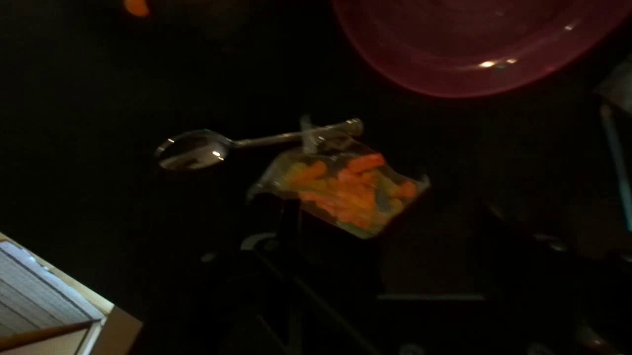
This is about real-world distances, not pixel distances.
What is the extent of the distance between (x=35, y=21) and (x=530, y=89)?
33.6 cm

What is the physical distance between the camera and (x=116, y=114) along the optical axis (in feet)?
0.913

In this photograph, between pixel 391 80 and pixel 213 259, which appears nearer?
pixel 213 259

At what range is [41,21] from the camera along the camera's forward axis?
235mm

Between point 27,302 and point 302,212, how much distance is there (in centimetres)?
217.7

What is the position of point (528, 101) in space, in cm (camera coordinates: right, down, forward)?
(15.2, -5.6, 26.2)

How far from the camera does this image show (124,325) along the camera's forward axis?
1.141m

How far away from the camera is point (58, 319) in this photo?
6.408 feet

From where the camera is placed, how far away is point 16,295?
70.53 inches

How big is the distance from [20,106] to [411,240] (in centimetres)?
35.1

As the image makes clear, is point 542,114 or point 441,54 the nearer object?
point 441,54

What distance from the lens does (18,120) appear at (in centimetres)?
28.5

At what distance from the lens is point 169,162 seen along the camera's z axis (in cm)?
28.3

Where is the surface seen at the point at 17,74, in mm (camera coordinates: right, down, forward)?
(-215, -75, 260)

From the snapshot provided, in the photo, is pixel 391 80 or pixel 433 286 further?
pixel 433 286

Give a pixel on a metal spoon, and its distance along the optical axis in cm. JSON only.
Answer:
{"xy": [242, 143], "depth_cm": 28.8}

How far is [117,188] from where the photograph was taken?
0.328 meters

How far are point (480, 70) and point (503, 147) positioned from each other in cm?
7.8
